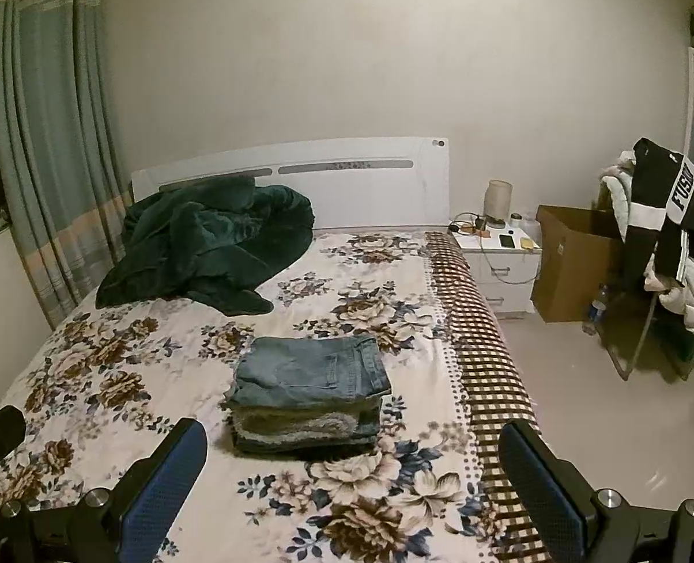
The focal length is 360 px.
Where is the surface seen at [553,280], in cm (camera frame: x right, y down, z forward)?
(116.8, -3.4, 177.8)

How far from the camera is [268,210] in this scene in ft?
5.541

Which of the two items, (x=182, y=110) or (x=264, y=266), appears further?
(x=182, y=110)

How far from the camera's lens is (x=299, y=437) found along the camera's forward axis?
2.212ft

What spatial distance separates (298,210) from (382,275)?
63.2 centimetres

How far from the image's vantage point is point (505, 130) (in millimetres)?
1695

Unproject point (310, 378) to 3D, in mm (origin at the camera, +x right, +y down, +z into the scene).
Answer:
(-75, 198, 704)

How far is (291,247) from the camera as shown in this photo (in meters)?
1.632

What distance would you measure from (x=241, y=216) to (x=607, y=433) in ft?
6.430

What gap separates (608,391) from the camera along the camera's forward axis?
4.479ft

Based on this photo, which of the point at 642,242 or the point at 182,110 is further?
the point at 182,110

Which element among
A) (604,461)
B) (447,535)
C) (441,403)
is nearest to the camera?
(447,535)

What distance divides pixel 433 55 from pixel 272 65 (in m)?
0.835

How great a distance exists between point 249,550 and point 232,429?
323 mm

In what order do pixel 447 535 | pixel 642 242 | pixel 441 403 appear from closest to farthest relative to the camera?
pixel 447 535 < pixel 441 403 < pixel 642 242

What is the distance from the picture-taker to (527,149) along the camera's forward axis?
173.3cm

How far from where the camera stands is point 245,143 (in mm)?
1818

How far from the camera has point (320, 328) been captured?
3.751 feet

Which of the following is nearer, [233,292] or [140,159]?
[233,292]

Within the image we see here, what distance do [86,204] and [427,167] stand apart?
74.69 inches

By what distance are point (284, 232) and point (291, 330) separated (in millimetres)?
678

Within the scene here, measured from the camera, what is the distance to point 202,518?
1.873ft

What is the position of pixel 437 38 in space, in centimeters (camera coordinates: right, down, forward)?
(45.9, -128.4, 148.9)
